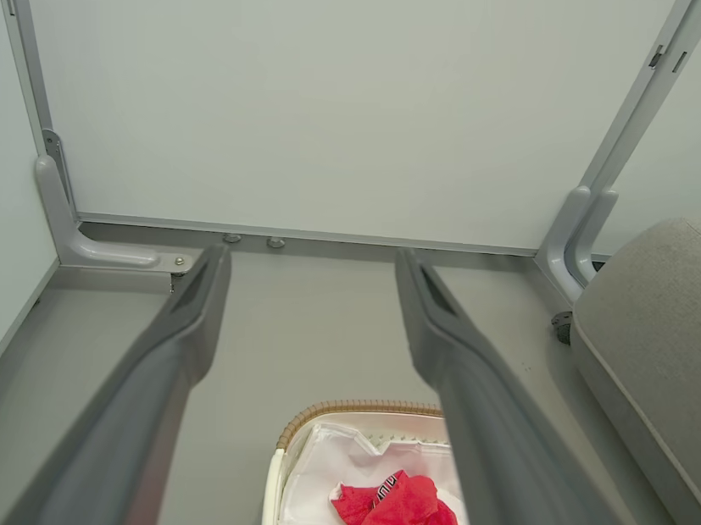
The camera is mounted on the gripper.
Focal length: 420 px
Input: From where this photo was taken, how far away is the spot at pixel column 496, row 33? Report lengths in millimeters. No need to be exact.
Output: 639 millimeters
Input: Depth of the spot at pixel column 623, row 96 from the viewer? Report lengths in millimeters. No need to be exact.
Output: 743 millimeters
Input: What's the depth to the spot at pixel column 153, row 395? Report lengths in millimeters. No need to be exact.
Output: 66 millimeters
